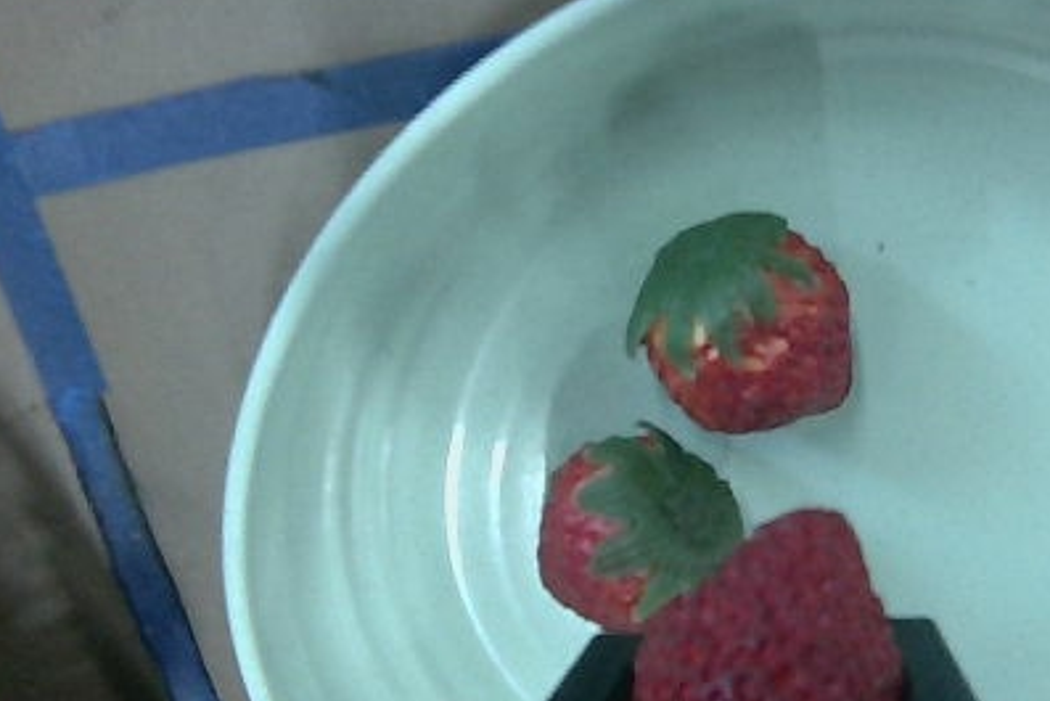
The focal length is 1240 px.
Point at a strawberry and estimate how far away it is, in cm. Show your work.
Pixel: (739, 318)
Edge pixels: (739, 212), (739, 432)
Size in pixels = 432 - 212 = 220 px
True size ≈ 3.1 cm
Depth = focal length × true size / size in pixels = 1240 × 3.1 / 220 = 17.5 cm
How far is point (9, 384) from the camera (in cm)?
19.0
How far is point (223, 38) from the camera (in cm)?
17.2
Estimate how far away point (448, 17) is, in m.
0.174
